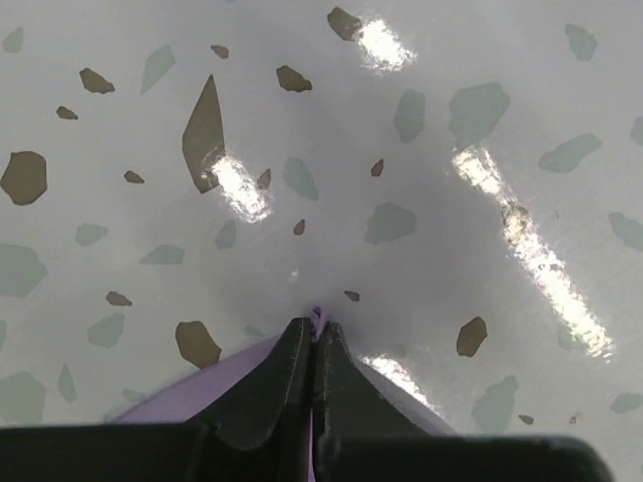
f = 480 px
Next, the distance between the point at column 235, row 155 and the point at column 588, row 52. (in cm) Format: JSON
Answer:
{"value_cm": 10.0}
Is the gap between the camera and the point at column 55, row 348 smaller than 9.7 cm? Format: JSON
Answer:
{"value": false}
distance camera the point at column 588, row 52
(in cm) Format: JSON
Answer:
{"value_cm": 12.0}
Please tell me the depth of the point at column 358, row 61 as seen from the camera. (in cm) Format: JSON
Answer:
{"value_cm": 12.9}
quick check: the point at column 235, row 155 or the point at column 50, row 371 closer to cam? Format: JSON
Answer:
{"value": "point at column 235, row 155"}
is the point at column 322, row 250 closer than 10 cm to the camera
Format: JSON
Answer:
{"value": false}
